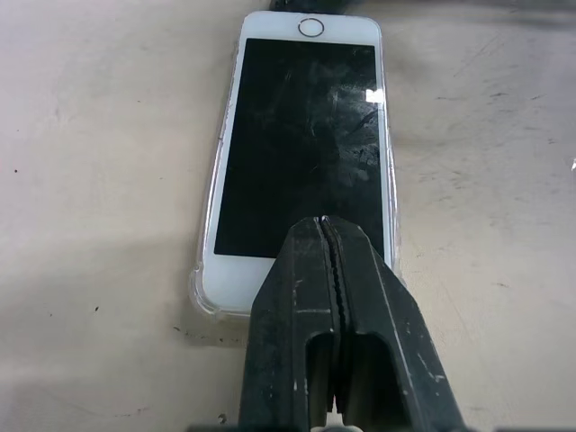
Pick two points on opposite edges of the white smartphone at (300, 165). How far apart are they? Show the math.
Real span ≈ 5.8 cm
Opposite edges: (216, 161), (392, 171)
Span in pixels = √((392 − 216)² + (171 − 161)²) = 176 px
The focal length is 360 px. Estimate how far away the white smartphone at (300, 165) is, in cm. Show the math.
Distance = focal length × real span / span in pixels = 360 × 5.8 / 176 = 11.9 cm
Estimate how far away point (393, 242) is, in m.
0.108
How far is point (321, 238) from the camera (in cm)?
8.3
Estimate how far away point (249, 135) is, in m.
0.119
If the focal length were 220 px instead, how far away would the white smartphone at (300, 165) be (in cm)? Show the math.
Distance = focal length × real span / span in pixels = 220 × 5.8 / 176 = 7.2 cm
